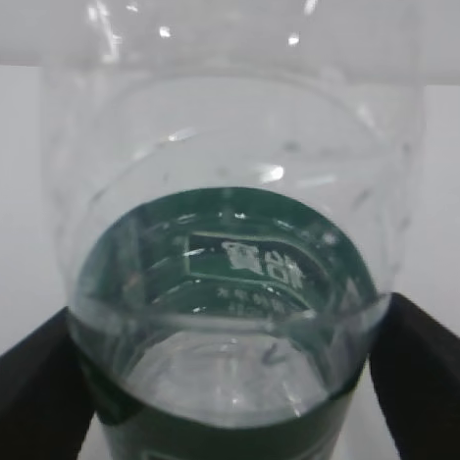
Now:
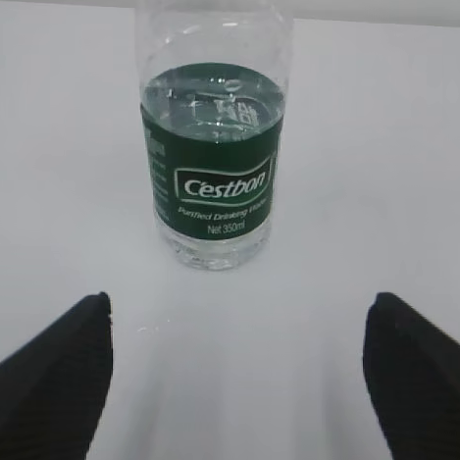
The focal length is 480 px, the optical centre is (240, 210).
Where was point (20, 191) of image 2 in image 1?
out of view
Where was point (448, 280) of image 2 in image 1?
out of view
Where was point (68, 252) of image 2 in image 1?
out of view
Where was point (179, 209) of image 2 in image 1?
out of view
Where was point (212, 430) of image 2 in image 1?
out of view
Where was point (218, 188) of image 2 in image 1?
out of view
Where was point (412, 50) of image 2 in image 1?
out of view
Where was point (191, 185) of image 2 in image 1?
out of view
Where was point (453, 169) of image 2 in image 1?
out of view
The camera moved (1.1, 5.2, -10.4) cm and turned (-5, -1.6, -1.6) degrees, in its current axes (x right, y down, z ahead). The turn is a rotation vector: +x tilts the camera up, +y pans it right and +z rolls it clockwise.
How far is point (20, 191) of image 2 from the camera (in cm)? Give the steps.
Same point in image 1: out of view, so can't triangulate
Depth by eye ~ 27.0 cm
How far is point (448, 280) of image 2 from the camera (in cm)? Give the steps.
Same point in image 1: out of view, so can't triangulate
Depth by eye ~ 23.3 cm
